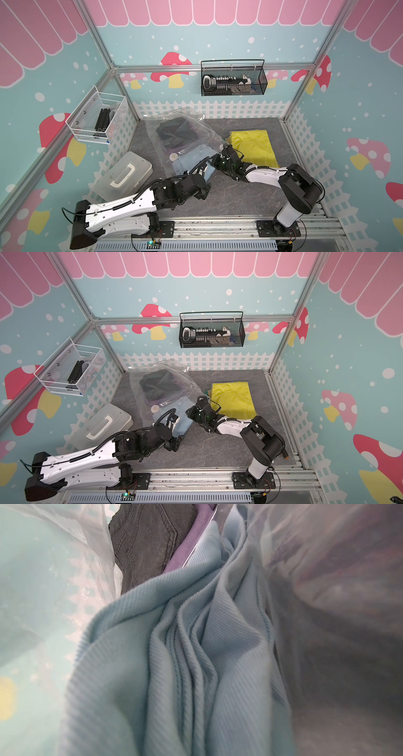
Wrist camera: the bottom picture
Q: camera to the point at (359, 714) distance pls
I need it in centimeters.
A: Roughly 11.8 cm.
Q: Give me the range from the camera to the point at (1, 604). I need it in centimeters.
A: 40.9 cm or so.
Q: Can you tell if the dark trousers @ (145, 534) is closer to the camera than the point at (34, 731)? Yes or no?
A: Yes
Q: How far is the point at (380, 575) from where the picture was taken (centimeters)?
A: I'd say 11.4 cm.
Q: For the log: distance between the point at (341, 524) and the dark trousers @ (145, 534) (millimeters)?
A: Best guess: 254 mm.
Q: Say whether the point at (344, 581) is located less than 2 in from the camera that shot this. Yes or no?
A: No
